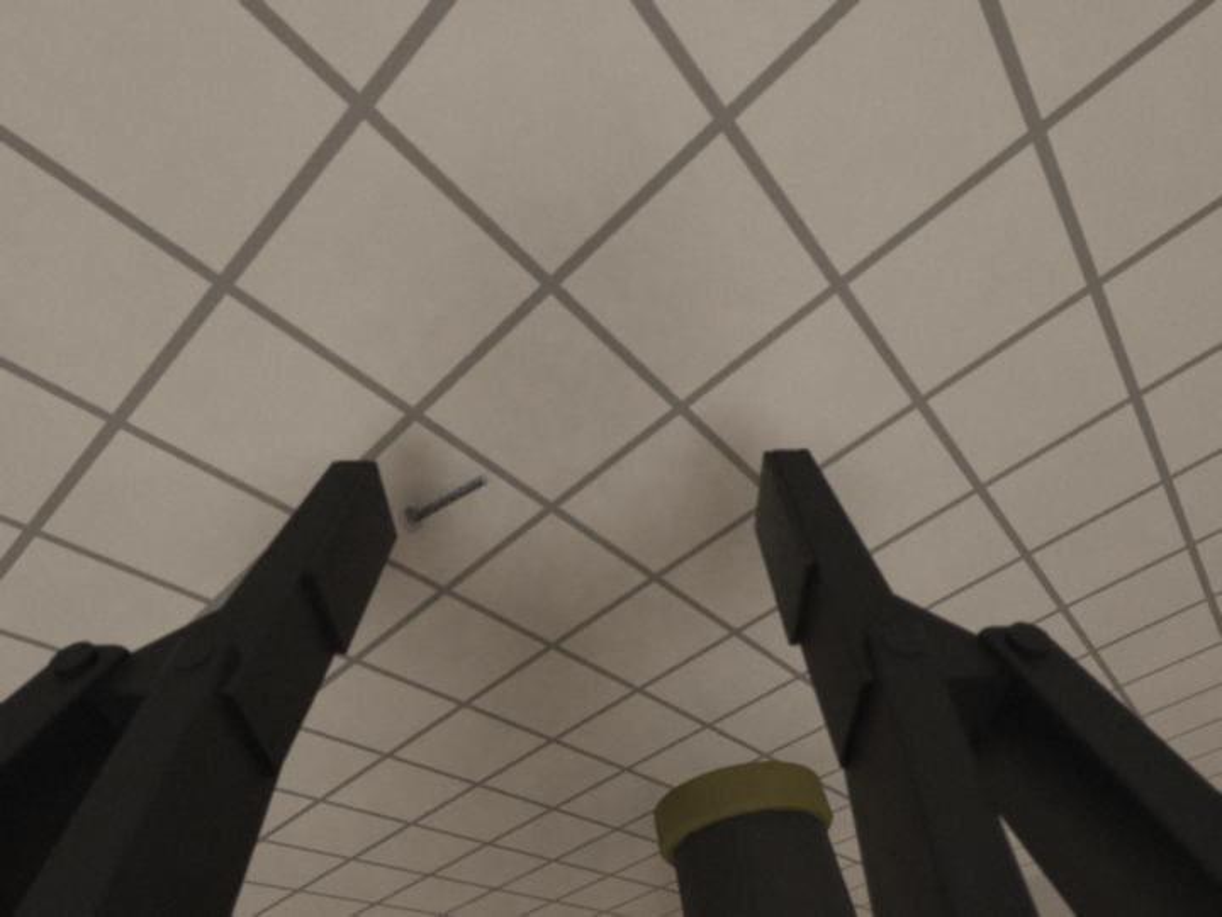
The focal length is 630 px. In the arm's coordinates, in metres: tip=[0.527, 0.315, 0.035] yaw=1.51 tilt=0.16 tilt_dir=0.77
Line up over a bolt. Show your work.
Bolt: pixel (418, 517)
Where the gripper would land: (559, 379)
Error right in the picture ≈ -0.042 m
Error up in the picture ≈ -0.037 m
Picture right, in the arm's axes = (cos(yaw), sin(yaw)) = (cos(1.51), sin(1.51)) = (0.061, 0.998)
Picture up, in the arm's axes = (-sin(yaw), cos(yaw)) = (-0.998, 0.061)
Move = error right × picture right + error up × picture up = -0.042 × (0.061, 0.998) + (-0.037) × (-0.998, 0.061) = (0.034, -0.044) m
Target = tip + move = (0.527, 0.315) + (0.034, -0.044) = (0.561, 0.271) m
Distance to move = √(0.034² + (-0.044)²) = 0.056 m
Lined up to begin with (within 0.02 m)? 0.056 ≥ 0.02, so no
